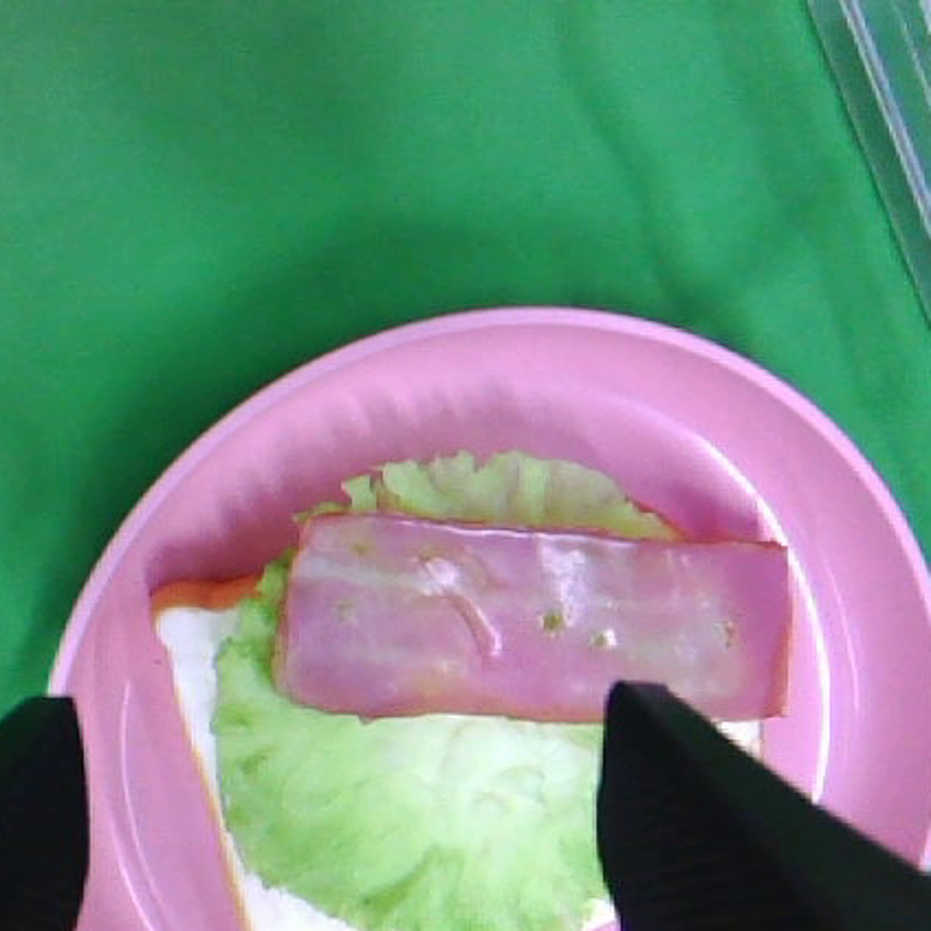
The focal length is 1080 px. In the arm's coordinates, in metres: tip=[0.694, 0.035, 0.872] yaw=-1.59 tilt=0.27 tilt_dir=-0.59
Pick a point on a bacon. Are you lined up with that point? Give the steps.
Bacon: at (412, 617)
Where the gripper would land: (243, 541)
Offset right in the image ≈ 0.034 m
Offset up in the image ≈ -0.013 m
Image right, in the arm's axes = (cos(yaw), sin(yaw)) = (cos(-1.59), sin(-1.59)) = (-0.019, -1.000)
Image up, in the arm's axes = (-sin(yaw), cos(yaw)) = (1.000, -0.019)
Move = offset right * image right + offset up * image up = 0.034 * (-0.019, -1.000) + (-0.013) * (1.000, -0.019) = (-0.014, -0.034) m
Target = tip + move = (0.694, 0.035) + (-0.014, -0.034) = (0.680, 0.001) m
Length of the move = sqrt((-0.014)^2 + (-0.034)^2) = 0.037 m
Lined up (within 0.02 m)? 0.037 >= 0.02, so no
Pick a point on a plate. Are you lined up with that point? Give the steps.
Plate: at (701, 434)
Where the gripper would land: (243, 541)
Offset right in the image ≈ 0.107 m
Offset up in the image ≈ 0.024 m
Image right, in the arm's axes = (cos(yaw), sin(yaw)) = (cos(-1.59), sin(-1.59)) = (-0.019, -1.000)
Image up, in the arm's axes = (-sin(yaw), cos(yaw)) = (1.000, -0.019)
Move = offset right * image right + offset up * image up = 0.107 * (-0.019, -1.000) + 0.024 * (1.000, -0.019) = (0.022, -0.107) m
Target = tip + move = (0.694, 0.035) + (0.022, -0.107) = (0.716, -0.072) m
Length of the move = sqrt(0.022^2 + (-0.107)^2) = 0.109 m
Lined up (within 0.02 m)? 0.109 >= 0.02, so no
